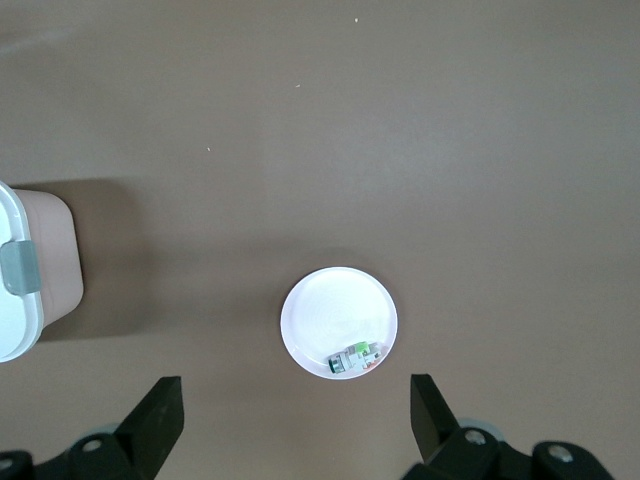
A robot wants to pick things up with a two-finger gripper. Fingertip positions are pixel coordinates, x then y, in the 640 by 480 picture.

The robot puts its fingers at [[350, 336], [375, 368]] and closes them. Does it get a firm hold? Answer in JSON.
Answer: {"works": true}

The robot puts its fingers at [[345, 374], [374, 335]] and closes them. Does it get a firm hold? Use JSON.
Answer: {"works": false, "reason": "too_narrow"}

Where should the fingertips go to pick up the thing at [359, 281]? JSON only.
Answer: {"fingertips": [[343, 336], [375, 373]]}

